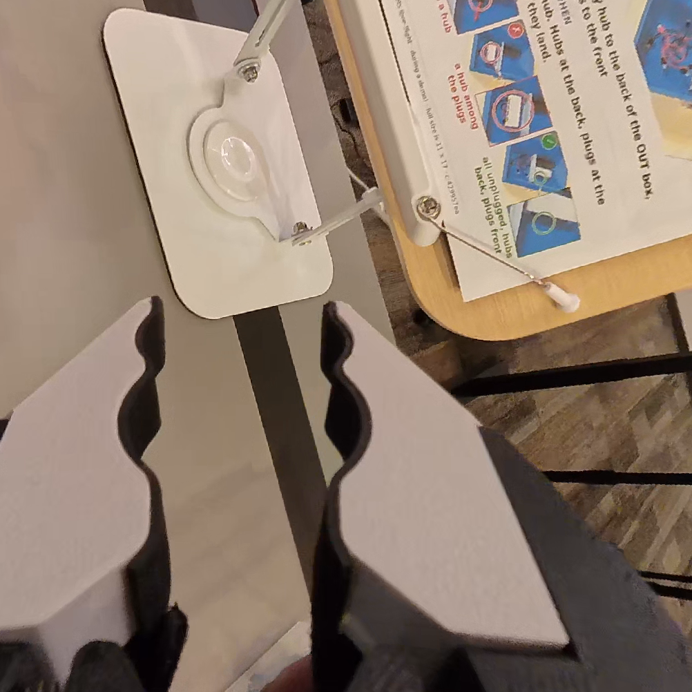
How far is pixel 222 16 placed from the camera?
45.2 cm

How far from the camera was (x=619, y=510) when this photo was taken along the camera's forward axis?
3.06 metres

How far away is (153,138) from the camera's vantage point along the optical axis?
1.231 ft

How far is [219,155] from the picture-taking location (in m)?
0.41

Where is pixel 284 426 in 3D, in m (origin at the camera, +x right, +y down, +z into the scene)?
(-0.053, 0.063, 0.425)

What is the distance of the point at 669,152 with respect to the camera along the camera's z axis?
31.0cm

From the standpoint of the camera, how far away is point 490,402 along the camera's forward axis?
7.581 feet

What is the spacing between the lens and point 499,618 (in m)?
0.07

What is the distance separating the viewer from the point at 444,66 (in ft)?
0.97

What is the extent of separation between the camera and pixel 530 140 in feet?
0.99
